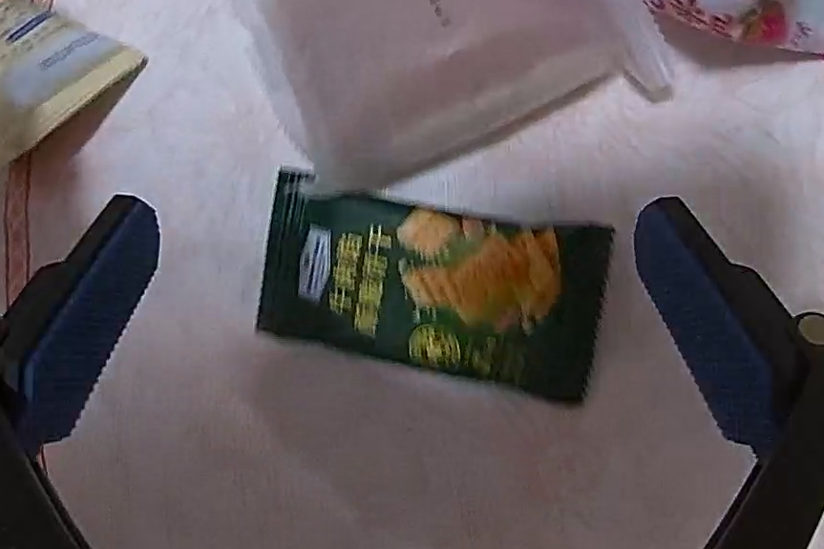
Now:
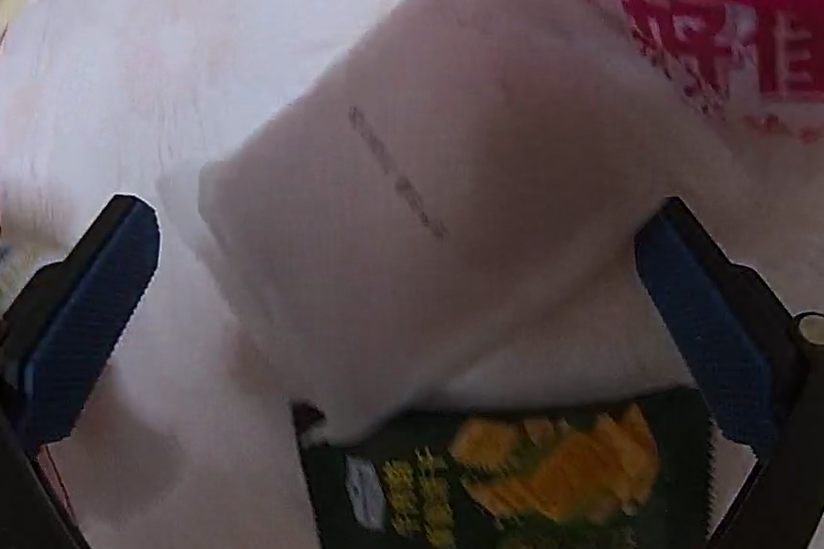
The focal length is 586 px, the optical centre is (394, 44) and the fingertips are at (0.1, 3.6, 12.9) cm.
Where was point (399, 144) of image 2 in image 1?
out of view
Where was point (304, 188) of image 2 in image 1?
out of view
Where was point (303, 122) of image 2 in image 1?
out of view
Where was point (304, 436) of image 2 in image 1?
[281, 195]
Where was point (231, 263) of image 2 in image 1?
[273, 38]
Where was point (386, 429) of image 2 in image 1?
[353, 202]
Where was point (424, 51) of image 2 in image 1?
out of view
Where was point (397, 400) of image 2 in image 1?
[375, 170]
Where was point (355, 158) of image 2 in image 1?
out of view
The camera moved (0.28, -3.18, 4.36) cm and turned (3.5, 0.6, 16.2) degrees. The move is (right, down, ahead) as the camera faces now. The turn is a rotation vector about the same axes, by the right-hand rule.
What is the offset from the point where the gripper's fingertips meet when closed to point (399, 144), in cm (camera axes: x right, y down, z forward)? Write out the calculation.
In image 1: out of view, so can't triangulate
Depth ~ 10.7 cm
Right of the camera = (x - centre x) * depth / focal length = (399 - 394) * 10.7 / 586 = 0.1 cm
Down from the camera = (y - centre y) * depth / focal length = (144 - 44) * 10.7 / 586 = 1.8 cm
From the fingertips = (right, down, depth) - fingertips = (0.1, 1.8, 10.7) - (0.1, 3.6, 12.9) = (0.0, -1.8, -2.2) cm
Is that point where the fingertips would close? no
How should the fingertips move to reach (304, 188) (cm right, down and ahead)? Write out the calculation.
In image 1: out of view, so can't triangulate
Depth ~ 11.3 cm
Right of the camera = (x - centre x) * depth / focal length = (304 - 394) * 11.3 / 586 = -1.7 cm
Down from the camera = (y - centre y) * depth / focal length = (188 - 44) * 11.3 / 586 = 2.8 cm
From the fingertips = (right, down, depth) - fingertips = (-1.7, 2.8, 11.3) - (0.1, 3.6, 12.9) = (-1.8, -0.8, -1.6) cm
Is that point where the fingertips would close? maybe
